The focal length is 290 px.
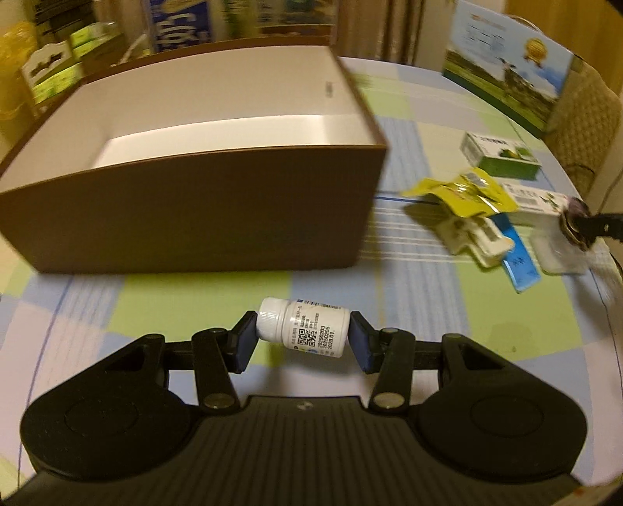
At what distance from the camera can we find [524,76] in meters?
0.360

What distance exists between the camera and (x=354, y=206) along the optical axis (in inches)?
7.04

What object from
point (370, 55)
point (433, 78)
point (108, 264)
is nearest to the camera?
point (108, 264)

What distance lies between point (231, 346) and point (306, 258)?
5.05 inches

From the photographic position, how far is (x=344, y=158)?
147 mm

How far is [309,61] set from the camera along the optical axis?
1.015 feet

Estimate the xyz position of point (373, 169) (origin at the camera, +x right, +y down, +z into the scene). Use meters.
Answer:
(0.038, -0.043, 0.154)

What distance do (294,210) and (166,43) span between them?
0.355 metres

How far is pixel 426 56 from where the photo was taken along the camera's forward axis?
40.86 inches

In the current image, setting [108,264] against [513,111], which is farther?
[513,111]

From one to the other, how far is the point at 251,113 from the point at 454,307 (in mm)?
343

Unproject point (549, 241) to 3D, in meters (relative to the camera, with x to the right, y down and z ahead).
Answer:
(0.295, -0.005, 0.259)

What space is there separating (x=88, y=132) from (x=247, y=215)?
0.338 m

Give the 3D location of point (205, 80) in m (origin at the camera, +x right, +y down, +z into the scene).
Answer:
(-0.129, -0.215, 0.316)

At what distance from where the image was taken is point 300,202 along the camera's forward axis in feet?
0.565

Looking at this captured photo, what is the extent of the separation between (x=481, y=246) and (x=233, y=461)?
0.843 feet

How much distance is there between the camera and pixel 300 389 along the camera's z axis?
0.585ft

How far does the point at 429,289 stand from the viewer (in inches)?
8.91

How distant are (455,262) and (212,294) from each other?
215 mm

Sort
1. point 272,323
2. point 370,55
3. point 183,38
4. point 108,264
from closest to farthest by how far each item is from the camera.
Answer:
1. point 272,323
2. point 108,264
3. point 183,38
4. point 370,55

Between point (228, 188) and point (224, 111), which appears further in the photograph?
point (224, 111)

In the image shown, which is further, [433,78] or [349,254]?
[433,78]

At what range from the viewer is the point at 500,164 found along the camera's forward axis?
305 mm
